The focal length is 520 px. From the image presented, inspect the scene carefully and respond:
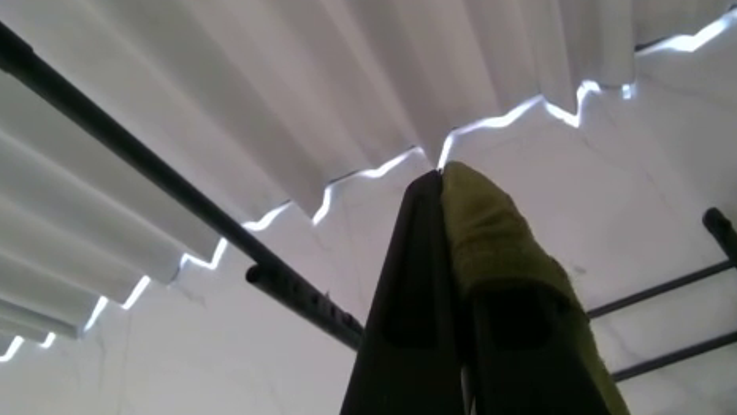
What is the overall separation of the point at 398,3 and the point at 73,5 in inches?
25.88

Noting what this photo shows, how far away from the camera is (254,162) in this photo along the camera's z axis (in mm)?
1379

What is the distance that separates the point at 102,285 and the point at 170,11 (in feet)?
3.172

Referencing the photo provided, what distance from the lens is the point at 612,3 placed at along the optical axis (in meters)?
1.177

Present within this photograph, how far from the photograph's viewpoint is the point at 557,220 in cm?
128.1

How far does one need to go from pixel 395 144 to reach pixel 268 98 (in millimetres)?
404

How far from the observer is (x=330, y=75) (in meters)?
1.294

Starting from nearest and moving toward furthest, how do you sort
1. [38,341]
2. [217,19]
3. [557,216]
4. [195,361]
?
[217,19]
[557,216]
[195,361]
[38,341]

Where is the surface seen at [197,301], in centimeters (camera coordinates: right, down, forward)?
(-52.8, 29.3, 163.5)

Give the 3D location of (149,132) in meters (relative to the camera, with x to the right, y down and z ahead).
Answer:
(-0.536, -0.187, 1.296)

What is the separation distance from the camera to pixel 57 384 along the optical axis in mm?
1695

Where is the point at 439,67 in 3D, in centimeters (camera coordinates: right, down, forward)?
(19.1, -37.0, 133.5)

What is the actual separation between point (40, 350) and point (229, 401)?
83.8 cm

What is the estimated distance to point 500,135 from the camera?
1489 mm

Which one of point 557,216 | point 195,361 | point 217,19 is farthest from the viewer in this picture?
point 195,361

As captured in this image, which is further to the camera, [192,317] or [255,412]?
[192,317]

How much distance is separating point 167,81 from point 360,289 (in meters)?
0.704

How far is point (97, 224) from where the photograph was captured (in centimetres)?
144.7

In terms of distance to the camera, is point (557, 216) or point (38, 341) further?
point (38, 341)

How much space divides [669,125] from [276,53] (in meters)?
1.016

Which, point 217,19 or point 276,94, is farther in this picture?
point 276,94

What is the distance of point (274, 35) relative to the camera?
3.862 ft

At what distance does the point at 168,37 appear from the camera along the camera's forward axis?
3.616 feet
